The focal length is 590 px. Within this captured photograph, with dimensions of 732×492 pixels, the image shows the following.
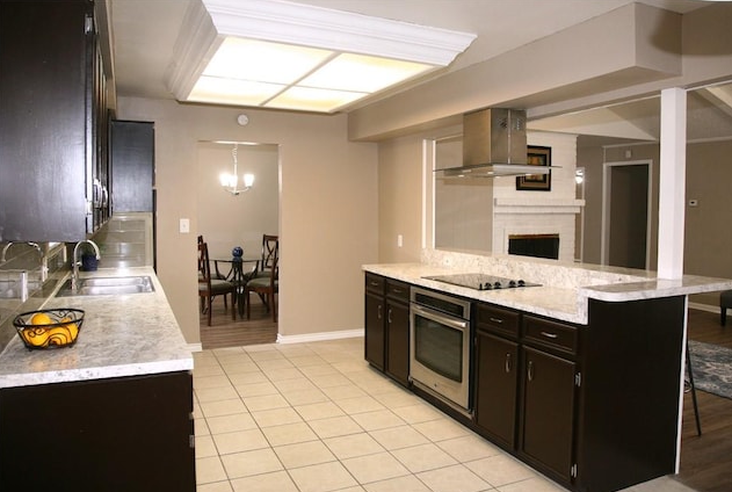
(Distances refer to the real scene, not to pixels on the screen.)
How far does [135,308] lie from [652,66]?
2.85 meters

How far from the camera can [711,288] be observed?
2.90 meters

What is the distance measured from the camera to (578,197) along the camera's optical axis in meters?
8.99

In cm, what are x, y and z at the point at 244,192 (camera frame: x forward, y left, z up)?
(892, 184, 82)

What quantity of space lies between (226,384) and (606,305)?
2.95m

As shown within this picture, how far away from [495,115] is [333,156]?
246cm

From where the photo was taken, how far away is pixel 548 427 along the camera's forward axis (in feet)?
9.55

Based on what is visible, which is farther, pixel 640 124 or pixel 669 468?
pixel 640 124

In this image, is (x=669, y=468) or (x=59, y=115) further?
(x=669, y=468)

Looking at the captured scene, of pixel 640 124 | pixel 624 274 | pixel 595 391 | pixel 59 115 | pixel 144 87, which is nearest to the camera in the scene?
pixel 59 115

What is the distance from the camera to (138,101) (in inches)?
206

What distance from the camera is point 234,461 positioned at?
3.18 m

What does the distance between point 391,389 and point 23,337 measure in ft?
9.27

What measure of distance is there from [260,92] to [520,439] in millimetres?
2784

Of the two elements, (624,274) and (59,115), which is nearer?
(59,115)

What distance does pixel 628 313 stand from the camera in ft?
9.10

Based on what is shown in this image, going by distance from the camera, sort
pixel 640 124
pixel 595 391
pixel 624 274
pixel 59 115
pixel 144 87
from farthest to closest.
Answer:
pixel 640 124 → pixel 144 87 → pixel 624 274 → pixel 595 391 → pixel 59 115

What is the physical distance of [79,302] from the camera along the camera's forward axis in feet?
10.6

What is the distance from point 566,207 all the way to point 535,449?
4074 millimetres

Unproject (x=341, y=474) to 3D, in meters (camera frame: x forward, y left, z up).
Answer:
(3.05, 0.13, -1.18)

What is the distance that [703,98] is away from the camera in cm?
625

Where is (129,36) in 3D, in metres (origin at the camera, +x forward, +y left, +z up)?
(3.48, 1.40, 1.23)

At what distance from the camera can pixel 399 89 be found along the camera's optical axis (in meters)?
4.24
